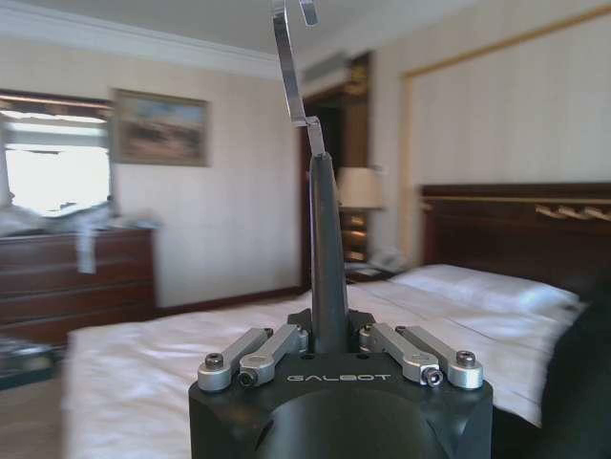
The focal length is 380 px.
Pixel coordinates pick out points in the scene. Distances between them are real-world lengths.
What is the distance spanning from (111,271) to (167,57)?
1.930m

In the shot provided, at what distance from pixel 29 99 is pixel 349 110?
2489 millimetres

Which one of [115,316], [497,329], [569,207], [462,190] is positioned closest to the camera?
[497,329]

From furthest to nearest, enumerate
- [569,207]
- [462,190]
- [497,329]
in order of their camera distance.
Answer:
[462,190], [569,207], [497,329]

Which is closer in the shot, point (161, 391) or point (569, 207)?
point (161, 391)

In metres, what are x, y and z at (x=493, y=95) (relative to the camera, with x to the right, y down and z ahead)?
(1.100, -0.815, 2.203)

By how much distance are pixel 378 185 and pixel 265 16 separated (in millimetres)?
1611

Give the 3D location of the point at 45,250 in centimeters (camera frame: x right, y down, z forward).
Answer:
(-180.1, 11.4, 257.6)

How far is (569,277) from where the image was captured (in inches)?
74.09

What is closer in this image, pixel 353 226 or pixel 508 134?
pixel 508 134

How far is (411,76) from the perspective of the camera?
2697 millimetres

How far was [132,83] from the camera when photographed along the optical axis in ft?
10.507

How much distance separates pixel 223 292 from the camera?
383.9 cm

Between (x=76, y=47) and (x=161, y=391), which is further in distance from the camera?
(x=76, y=47)

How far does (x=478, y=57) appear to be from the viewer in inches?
89.12

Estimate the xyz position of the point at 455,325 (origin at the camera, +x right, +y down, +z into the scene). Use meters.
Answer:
(0.553, 0.340, 1.387)

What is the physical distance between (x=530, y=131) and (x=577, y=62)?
1.194ft

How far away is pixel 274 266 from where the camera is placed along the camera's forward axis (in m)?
4.130

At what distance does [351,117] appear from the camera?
128.41 inches

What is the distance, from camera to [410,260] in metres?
2.811

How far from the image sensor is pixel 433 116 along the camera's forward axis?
2.562 m

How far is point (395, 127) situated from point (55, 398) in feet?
9.363

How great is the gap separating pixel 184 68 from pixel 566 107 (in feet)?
9.843
